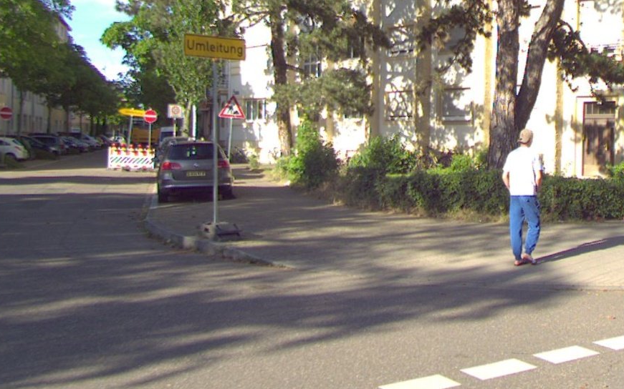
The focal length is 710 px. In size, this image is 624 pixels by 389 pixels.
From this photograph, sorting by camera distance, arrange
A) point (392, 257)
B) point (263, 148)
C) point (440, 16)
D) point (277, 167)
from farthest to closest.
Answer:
point (263, 148) > point (277, 167) > point (440, 16) > point (392, 257)

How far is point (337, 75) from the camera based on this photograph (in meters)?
29.4

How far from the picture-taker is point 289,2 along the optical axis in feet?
83.8

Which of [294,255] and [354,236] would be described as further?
[354,236]

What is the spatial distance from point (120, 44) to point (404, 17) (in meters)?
13.2

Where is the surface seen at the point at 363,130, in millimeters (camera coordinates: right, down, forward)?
(2696, -3198, 36761)

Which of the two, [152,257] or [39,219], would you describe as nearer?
[152,257]

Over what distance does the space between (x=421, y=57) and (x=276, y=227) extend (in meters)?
22.7

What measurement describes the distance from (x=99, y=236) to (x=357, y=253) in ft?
14.0

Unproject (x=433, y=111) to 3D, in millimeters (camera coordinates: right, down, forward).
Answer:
(5711, -3758, 32713)

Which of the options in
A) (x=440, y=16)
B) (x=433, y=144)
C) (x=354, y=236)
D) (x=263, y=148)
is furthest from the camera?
(x=263, y=148)

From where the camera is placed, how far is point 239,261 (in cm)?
933

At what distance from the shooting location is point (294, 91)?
2825cm

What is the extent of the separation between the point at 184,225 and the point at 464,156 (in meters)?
15.4

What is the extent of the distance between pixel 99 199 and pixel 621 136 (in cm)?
1804

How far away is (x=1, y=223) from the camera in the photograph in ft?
42.7

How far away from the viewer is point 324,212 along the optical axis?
540 inches

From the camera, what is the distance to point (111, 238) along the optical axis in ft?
37.7

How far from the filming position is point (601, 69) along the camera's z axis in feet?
52.7

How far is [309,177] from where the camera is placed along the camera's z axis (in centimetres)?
1948

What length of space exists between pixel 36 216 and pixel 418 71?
72.0ft

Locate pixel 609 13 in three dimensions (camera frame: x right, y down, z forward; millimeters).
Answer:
(11262, -6610, 25407)
